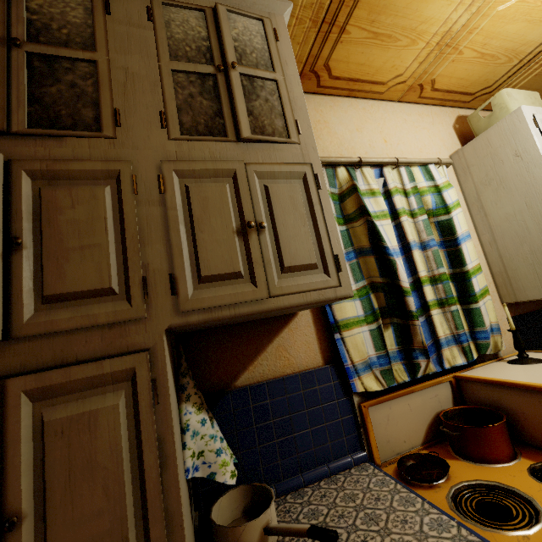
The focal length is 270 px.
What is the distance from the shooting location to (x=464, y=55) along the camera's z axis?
1.72m

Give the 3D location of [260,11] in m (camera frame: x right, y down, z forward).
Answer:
(-0.04, -1.09, 1.13)

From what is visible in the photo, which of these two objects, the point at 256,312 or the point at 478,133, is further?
the point at 478,133

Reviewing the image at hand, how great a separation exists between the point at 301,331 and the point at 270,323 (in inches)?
6.5

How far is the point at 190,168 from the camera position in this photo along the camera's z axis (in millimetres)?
864

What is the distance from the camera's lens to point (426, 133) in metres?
2.02

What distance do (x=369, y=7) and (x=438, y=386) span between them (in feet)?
6.47

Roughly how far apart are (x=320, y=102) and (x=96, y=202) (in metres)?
1.61

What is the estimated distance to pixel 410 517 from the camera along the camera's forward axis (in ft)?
2.90

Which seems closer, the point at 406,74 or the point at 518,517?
the point at 518,517

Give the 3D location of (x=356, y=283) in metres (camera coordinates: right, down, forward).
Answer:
(0.47, 0.07, 1.49)

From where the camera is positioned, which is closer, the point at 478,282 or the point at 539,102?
the point at 478,282

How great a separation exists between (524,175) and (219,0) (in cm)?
187

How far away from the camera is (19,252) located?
681 mm

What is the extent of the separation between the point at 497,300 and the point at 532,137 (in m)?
1.00

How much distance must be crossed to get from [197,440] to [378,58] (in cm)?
216

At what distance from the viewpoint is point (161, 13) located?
3.24 feet

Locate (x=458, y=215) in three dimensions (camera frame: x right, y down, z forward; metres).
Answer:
(1.18, -0.35, 1.70)

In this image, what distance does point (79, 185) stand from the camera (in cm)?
77

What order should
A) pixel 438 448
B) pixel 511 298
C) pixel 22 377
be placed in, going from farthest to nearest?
pixel 511 298 > pixel 438 448 > pixel 22 377

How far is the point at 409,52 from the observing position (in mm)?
1630

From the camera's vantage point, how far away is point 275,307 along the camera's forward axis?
84 centimetres

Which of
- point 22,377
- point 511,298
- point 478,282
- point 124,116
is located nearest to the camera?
point 22,377
